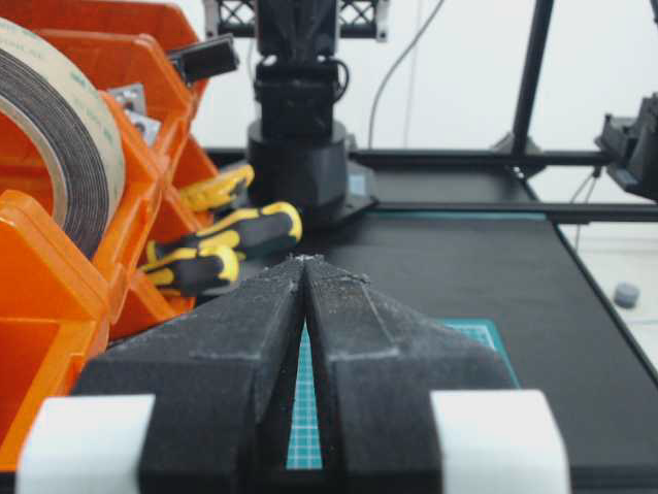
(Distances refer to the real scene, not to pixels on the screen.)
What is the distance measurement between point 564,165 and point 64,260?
90.7 centimetres

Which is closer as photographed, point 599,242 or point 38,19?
point 38,19

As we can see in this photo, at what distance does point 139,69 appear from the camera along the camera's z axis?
0.389 metres

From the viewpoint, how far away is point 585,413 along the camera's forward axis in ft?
1.797

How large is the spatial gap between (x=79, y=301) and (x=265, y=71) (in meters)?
0.548

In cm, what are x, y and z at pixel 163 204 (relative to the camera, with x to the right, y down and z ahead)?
(-11.2, -2.9, 44.0)

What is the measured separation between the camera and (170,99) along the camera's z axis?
398mm

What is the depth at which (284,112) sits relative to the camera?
0.755 meters

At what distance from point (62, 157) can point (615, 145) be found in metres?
0.912

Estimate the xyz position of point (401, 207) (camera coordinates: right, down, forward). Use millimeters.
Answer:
(92, -50, 832)

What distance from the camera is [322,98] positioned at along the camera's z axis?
74.3 centimetres

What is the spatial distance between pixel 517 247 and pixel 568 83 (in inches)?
55.31

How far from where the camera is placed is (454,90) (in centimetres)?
202.5

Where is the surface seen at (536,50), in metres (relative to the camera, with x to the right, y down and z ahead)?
(0.287, -0.272, 0.907)

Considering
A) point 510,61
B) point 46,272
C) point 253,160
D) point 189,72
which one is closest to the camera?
point 46,272

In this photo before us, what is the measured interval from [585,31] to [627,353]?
5.088ft

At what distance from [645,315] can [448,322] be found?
155.7 cm

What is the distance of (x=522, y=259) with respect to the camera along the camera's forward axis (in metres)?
0.755

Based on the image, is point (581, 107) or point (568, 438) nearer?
point (568, 438)

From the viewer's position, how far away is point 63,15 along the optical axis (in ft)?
1.546

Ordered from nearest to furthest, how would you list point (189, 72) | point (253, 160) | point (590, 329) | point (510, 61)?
1. point (189, 72)
2. point (590, 329)
3. point (253, 160)
4. point (510, 61)

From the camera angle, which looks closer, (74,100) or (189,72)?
(74,100)

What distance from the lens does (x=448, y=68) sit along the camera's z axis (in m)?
1.989
